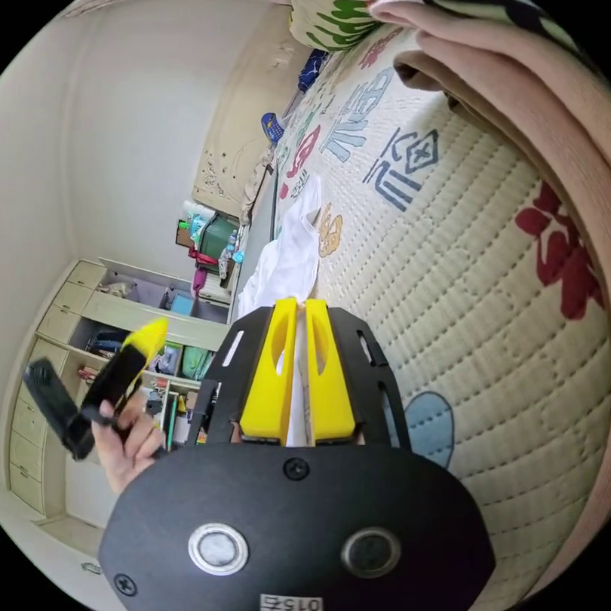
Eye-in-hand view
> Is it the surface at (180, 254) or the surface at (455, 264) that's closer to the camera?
surface at (455, 264)
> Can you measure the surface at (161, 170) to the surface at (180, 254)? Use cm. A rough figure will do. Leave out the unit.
132
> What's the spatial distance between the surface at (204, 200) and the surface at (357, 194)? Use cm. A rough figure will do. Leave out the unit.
277
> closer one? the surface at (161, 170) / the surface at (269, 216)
surface at (269, 216)
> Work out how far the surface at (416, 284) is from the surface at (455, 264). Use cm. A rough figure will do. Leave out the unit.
3
